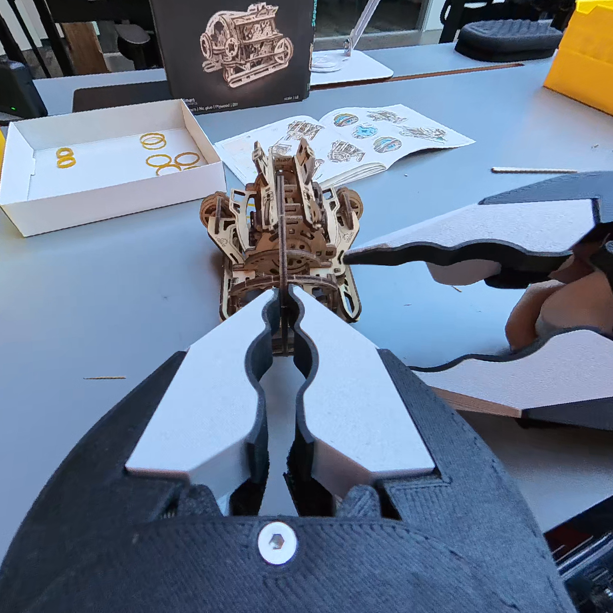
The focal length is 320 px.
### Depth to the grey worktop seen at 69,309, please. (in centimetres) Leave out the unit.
22.4

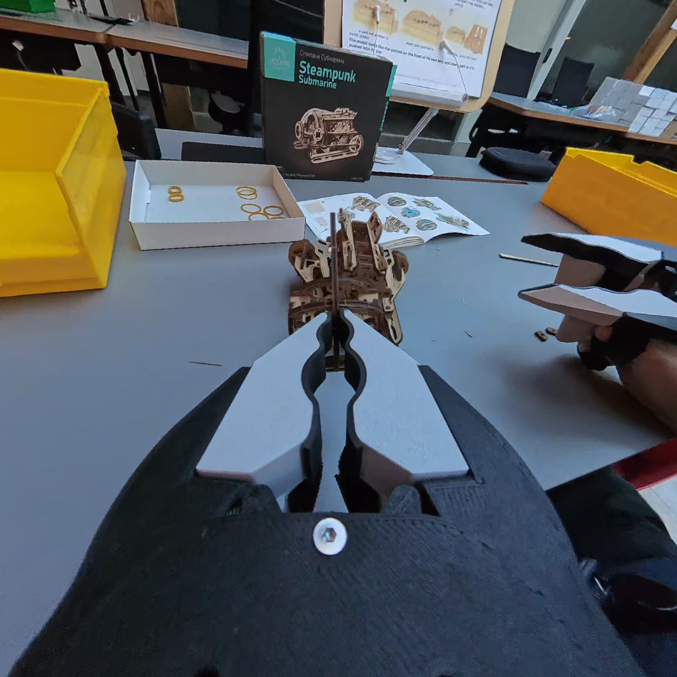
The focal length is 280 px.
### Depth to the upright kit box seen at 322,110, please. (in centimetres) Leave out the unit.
44.0

